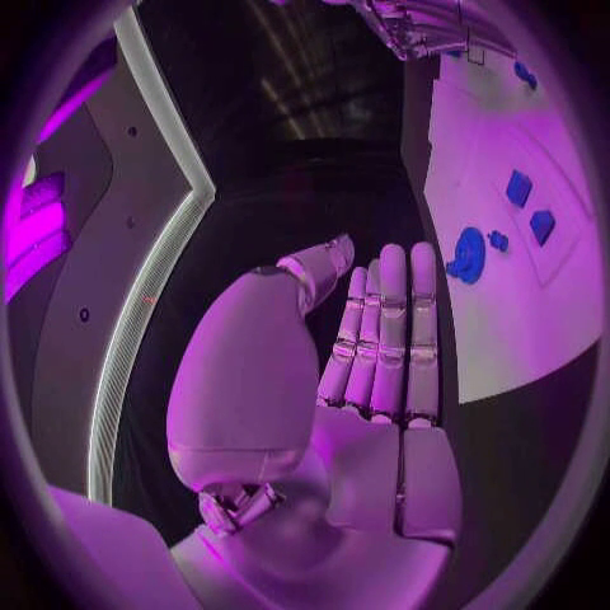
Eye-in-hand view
Question: Estimate, in the real 3D scene, the distance from point x=458, y=291 to point x=210, y=193.
Answer: 178.3 cm

Question: Is point x=210, y=193 more than 310 cm from where the picture was taken?
Answer: nope

Question: Am I right that point x=210, y=168 is closer to the camera than point x=153, y=301, or not?
Answer: nope

Question: camera to point x=177, y=169 distance pls
Answer: 106.4 cm

Question: Is it the case that point x=447, y=225 is closer to the camera than point x=164, y=273?
Answer: yep

Question: Let me know the depth of point x=458, y=291.
Answer: 20.6 cm

